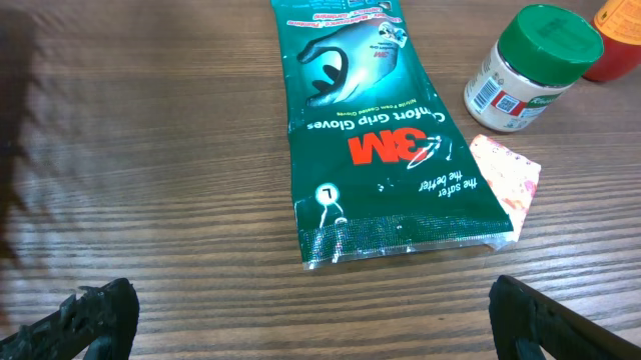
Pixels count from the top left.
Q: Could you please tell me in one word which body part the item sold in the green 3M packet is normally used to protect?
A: Hands
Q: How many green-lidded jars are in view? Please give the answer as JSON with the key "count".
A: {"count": 1}
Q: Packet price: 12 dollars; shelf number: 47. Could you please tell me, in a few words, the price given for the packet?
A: 12 dollars
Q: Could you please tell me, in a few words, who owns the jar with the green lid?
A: Can't tell from the photo.
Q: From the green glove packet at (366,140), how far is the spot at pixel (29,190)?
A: ~240 mm
